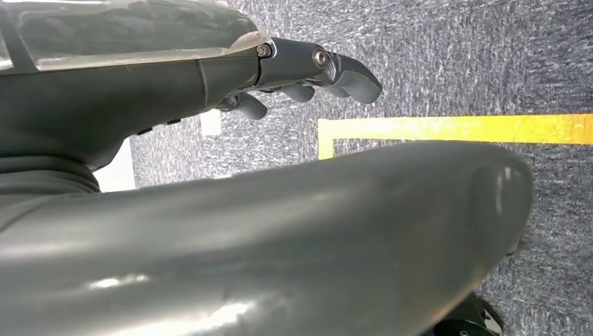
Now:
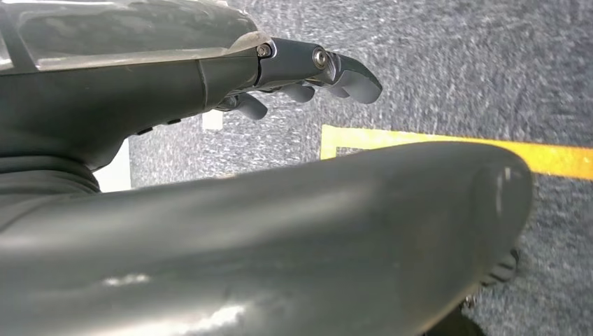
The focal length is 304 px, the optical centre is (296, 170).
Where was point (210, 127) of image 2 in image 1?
[209, 133]
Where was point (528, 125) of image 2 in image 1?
[518, 97]
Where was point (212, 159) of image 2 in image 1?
[214, 164]
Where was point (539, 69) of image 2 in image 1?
[523, 41]
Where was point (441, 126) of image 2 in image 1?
[433, 107]
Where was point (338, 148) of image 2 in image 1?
[335, 140]
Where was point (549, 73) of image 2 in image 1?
[533, 43]
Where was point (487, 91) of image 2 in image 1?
[475, 68]
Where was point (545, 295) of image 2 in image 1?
[550, 265]
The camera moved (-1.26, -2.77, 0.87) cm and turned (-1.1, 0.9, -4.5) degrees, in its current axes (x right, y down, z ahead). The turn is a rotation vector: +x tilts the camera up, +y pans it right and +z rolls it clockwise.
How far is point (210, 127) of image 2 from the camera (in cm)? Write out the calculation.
Same point in image 1: (209, 133)
Lens distortion: small
Corrected for the turn = (209, 133) rotated by (1.1, -0.9, 4.5) degrees = (207, 120)
Parallax in y = 120 - 127 = -7 px, too small to triangulate
Depth by eye: about 109.4 cm
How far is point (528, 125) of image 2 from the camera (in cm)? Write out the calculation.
Same point in image 1: (518, 97)
Lens distortion: small
Corrected for the turn = (518, 97) rotated by (1.1, -0.9, 4.5) degrees = (517, 109)
Parallax in y = 109 - 125 = -16 px
Pixels from centre = 109 - 170 = -61 px
Depth = (focal length * move down - pixels from centre * move ahead) / parallax = (304 * (-2.77) - (-61) * 0.87) / (-16) = (-842.08 - (-53.07)) / (-16) = -789.01 / (-16) = 49.3 cm
